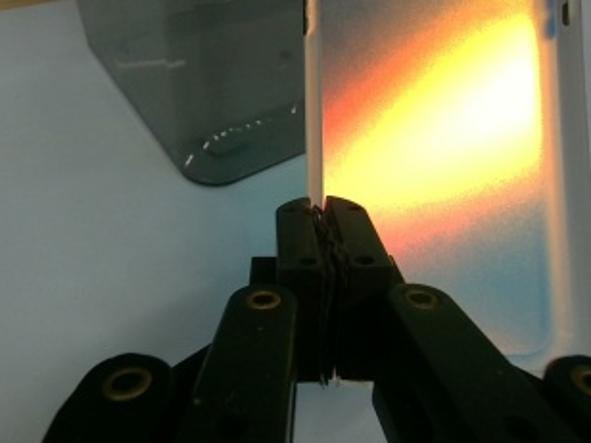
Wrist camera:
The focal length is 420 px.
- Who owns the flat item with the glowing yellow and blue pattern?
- I can't tell who owns it from what I see.
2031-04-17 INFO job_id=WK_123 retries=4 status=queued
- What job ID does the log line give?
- The job ID in the log line is WK_123.
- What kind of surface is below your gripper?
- A plain, pale, smooth surface.
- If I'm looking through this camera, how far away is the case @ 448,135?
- 10.6 cm.
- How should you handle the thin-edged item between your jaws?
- I should hold its edge with a gentle but steady grip so it doesn't bend, slip or get scratched.
